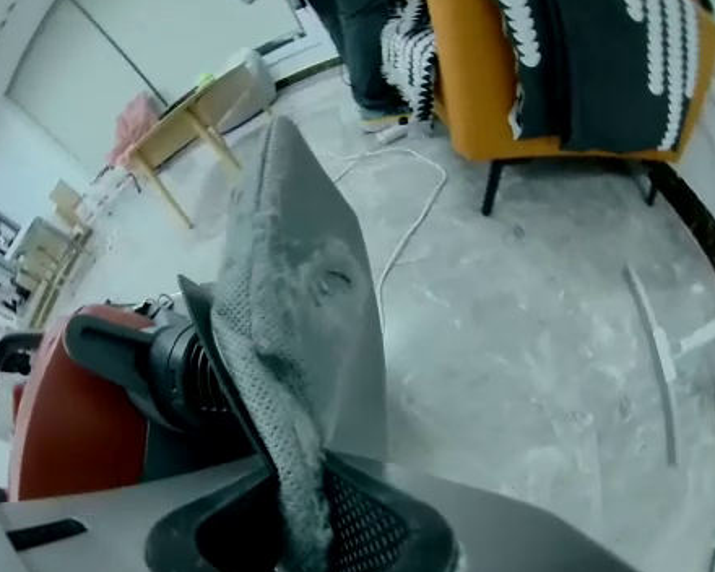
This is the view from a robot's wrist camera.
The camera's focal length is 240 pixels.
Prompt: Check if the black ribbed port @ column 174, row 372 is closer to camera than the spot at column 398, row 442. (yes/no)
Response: yes

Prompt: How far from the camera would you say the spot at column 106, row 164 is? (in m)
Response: 2.339

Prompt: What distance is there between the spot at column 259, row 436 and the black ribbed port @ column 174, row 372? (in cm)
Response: 5.0

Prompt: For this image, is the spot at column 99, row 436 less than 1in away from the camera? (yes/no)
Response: no

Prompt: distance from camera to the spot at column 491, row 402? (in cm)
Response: 38.2

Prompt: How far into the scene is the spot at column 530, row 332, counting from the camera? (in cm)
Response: 43.0

